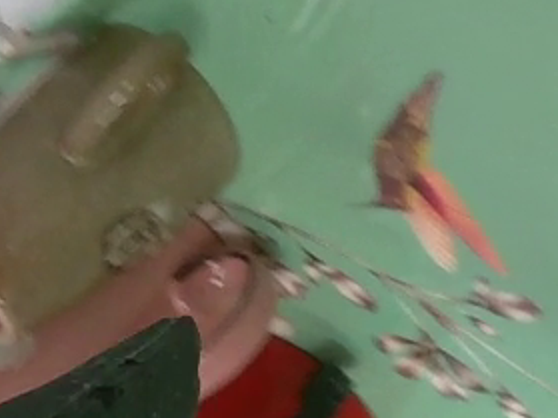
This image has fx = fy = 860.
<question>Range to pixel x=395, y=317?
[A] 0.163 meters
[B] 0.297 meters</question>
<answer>B</answer>
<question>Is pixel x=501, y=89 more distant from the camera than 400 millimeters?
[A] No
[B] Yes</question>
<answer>A</answer>
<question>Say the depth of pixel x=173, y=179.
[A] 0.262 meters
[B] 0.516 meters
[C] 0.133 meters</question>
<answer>A</answer>
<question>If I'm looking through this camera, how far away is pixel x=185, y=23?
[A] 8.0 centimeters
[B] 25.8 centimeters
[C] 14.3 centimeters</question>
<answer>B</answer>
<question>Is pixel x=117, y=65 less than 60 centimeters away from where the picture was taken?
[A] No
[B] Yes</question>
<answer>B</answer>
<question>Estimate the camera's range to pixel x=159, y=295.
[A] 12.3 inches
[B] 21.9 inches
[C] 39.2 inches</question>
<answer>A</answer>
